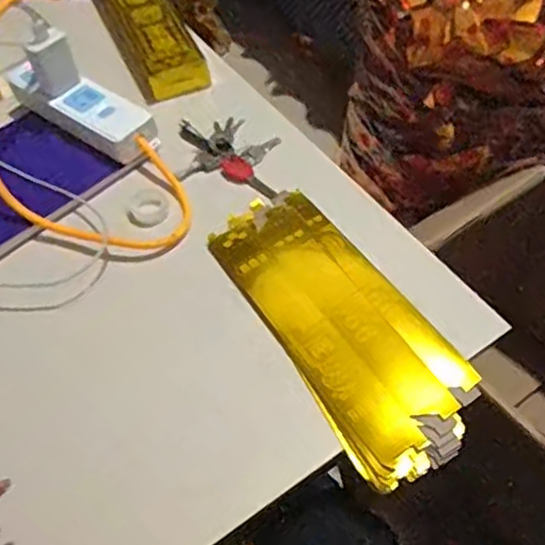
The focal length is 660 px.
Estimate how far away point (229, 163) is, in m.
0.70
